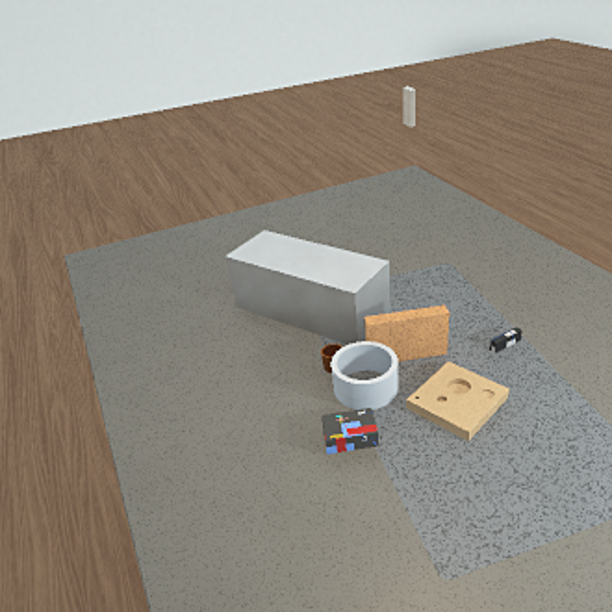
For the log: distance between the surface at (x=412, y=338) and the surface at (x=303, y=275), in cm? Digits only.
19.2
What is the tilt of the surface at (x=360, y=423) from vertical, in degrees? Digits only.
90
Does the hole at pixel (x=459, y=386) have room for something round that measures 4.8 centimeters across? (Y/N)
N.
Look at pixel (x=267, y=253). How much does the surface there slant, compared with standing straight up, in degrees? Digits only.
90
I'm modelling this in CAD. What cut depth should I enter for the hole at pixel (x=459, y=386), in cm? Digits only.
1.0
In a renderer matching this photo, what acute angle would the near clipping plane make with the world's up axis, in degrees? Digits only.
33
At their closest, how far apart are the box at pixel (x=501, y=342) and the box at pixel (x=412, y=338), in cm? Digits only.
6.5
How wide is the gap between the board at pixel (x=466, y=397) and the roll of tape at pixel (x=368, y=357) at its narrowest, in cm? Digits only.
2.5
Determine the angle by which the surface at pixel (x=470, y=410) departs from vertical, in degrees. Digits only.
90
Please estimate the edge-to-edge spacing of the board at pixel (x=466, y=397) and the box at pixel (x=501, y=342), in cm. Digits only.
7.2
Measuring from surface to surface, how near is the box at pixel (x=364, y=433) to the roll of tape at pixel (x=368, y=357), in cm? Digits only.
2.1
